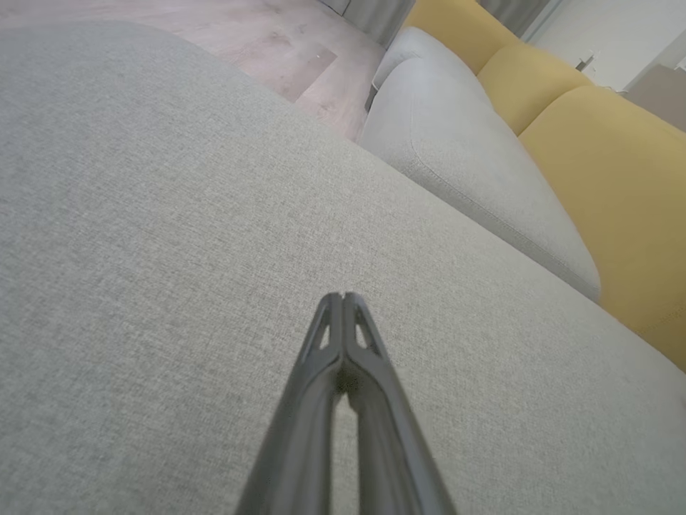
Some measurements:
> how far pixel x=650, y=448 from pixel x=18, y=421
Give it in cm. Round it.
43 cm
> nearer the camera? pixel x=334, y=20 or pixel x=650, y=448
Pixel x=650, y=448
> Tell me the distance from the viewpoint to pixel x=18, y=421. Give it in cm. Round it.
11 cm
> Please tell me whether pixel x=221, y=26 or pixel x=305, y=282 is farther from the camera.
Pixel x=221, y=26
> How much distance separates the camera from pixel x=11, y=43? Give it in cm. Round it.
23 cm
